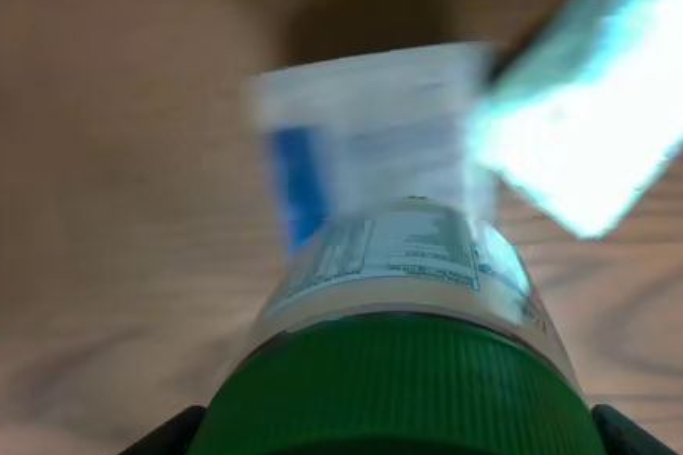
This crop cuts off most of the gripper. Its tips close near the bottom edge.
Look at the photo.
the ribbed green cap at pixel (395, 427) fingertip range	38 mm
